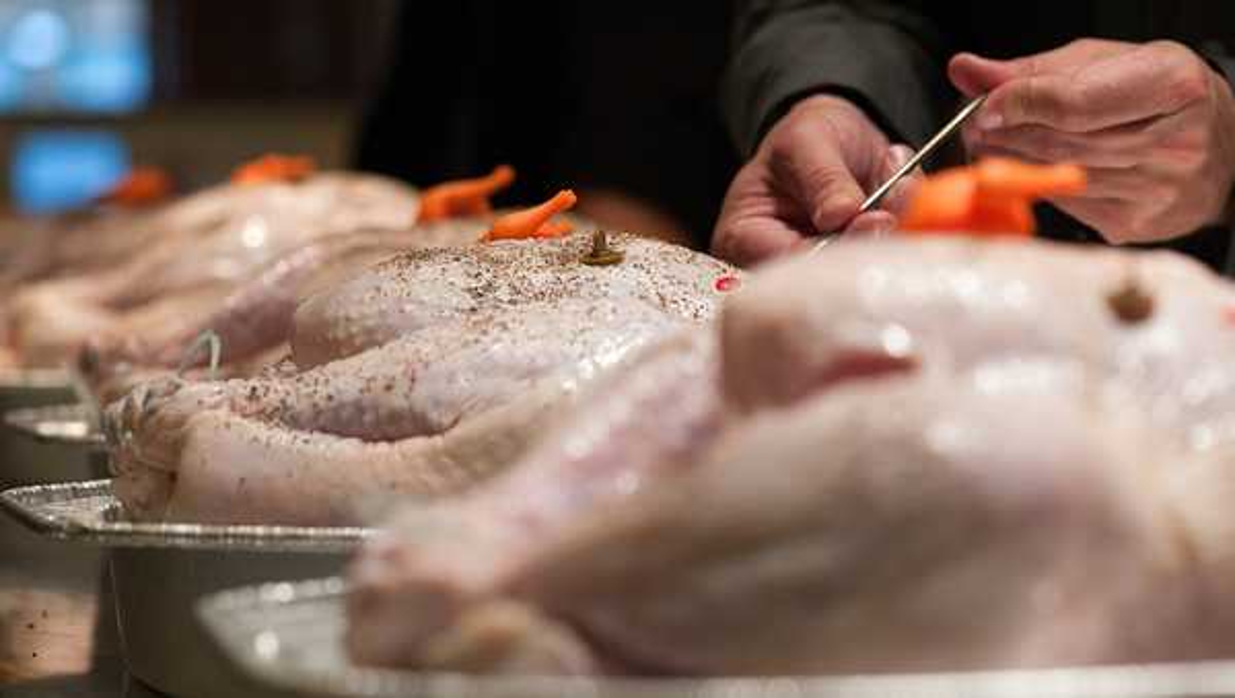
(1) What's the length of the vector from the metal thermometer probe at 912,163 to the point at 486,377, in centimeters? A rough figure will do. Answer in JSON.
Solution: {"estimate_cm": 33}
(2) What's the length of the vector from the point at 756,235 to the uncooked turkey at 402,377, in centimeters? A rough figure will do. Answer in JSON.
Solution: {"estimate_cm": 43}
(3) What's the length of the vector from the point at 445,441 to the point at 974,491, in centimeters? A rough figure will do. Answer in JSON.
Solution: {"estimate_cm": 40}
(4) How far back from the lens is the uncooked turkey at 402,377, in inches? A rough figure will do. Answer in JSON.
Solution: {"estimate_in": 70}
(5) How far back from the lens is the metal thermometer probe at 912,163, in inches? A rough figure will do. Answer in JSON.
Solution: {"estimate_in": 76}
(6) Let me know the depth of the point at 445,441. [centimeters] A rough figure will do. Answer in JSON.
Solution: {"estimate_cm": 172}
